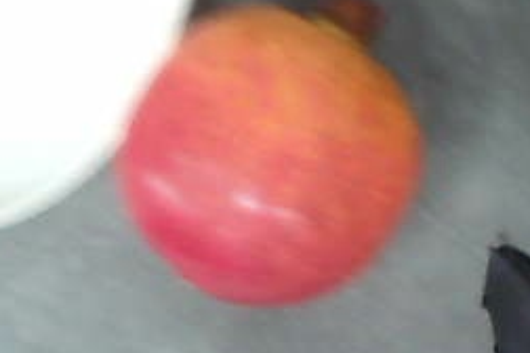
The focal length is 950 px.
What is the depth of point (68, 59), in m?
0.336
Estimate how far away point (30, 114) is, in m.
0.341
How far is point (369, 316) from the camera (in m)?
0.281
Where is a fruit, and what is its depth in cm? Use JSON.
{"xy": [268, 167], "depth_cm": 22.5}
